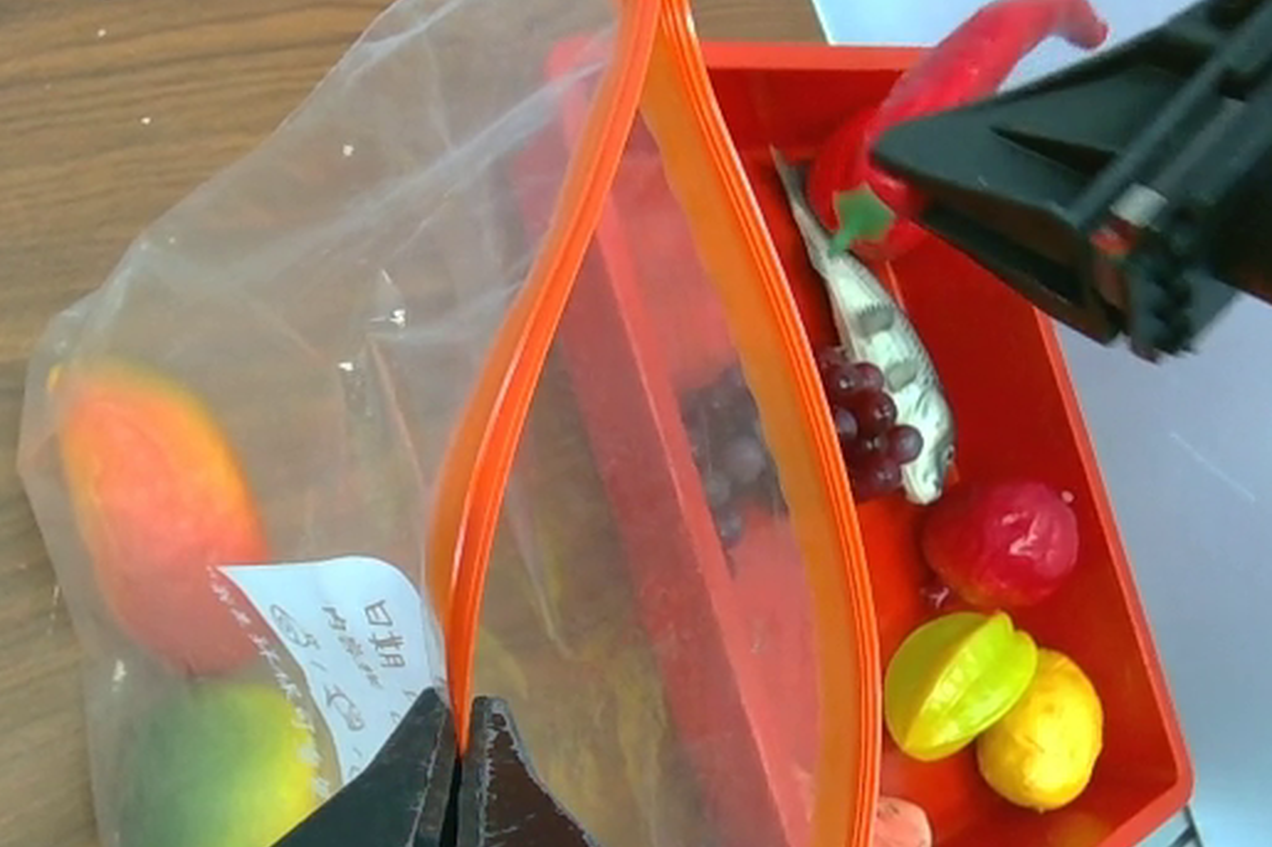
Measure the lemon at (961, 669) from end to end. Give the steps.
Physical size ≈ 9.1 cm
Opposite edges: (894, 737), (1011, 620)
Apparent size = √((1011 - 894)² + (737 - 620)²) = 165 px
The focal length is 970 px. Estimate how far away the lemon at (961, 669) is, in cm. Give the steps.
Depth = focal length · physical size / apparent size = 970 · 9.1 / 165 = 53.5 cm
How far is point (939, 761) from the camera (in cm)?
53.5
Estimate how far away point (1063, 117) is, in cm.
27.3
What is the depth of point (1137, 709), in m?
0.528
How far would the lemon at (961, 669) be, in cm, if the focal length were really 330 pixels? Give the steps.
Depth = focal length · physical size / apparent size = 330 · 9.1 / 165 = 18.2 cm
